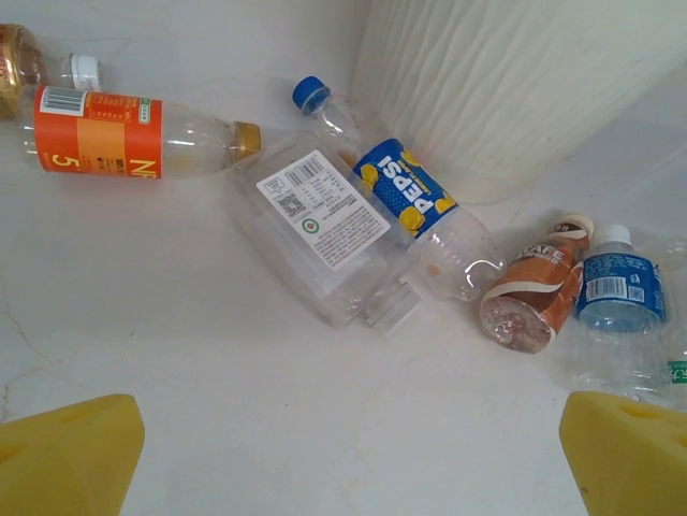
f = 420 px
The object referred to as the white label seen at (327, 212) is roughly 8.4 cm long.
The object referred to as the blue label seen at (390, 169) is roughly 7.5 cm long.
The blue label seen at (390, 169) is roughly 4.0 cm across.
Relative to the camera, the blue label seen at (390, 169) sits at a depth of 33.1 cm.
